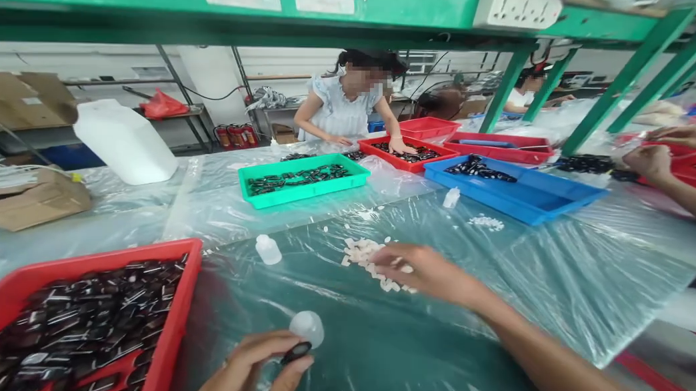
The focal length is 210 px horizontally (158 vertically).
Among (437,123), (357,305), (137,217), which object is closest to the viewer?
(357,305)

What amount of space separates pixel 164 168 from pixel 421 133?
111.2 cm

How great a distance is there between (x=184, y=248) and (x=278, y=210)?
0.22 metres

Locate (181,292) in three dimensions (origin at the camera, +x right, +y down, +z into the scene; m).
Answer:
(-0.238, 0.183, 0.295)

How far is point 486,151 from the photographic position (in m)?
0.86

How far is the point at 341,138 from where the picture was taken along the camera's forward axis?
1.02 metres

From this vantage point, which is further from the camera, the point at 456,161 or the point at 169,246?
the point at 456,161

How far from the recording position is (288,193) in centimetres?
57.2

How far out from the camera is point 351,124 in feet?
3.60

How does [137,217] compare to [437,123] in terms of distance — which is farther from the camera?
[437,123]

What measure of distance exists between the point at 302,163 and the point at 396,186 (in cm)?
40.7

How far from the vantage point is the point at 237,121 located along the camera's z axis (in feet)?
9.04

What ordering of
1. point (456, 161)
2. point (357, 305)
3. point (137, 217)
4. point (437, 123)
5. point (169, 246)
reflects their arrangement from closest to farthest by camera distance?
point (357, 305) → point (169, 246) → point (137, 217) → point (456, 161) → point (437, 123)

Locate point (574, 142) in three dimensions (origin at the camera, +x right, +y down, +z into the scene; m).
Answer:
(0.815, -0.255, 0.764)

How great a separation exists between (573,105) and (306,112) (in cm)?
115.8

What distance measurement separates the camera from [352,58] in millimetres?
764

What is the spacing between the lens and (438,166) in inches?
27.76

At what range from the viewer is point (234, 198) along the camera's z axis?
1.982ft

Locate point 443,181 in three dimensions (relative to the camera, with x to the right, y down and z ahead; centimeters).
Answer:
(30.5, -6.1, 67.0)

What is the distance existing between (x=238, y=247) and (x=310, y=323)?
0.28 metres

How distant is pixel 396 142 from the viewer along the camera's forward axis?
35.55 inches

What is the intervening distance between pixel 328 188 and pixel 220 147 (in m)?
3.23

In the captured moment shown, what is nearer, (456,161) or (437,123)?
(456,161)
